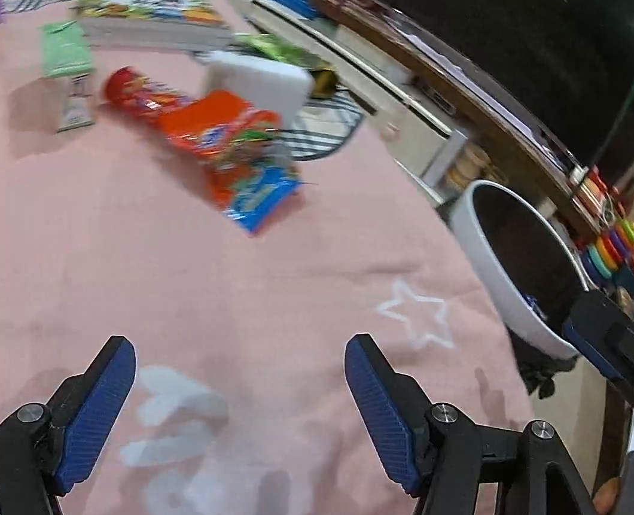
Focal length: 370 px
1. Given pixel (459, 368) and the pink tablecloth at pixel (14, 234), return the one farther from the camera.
pixel (459, 368)
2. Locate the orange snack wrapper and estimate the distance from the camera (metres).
(236, 150), 0.20m
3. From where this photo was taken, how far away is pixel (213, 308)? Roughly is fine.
roughly 0.17m
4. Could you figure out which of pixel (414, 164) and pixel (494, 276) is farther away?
pixel (414, 164)
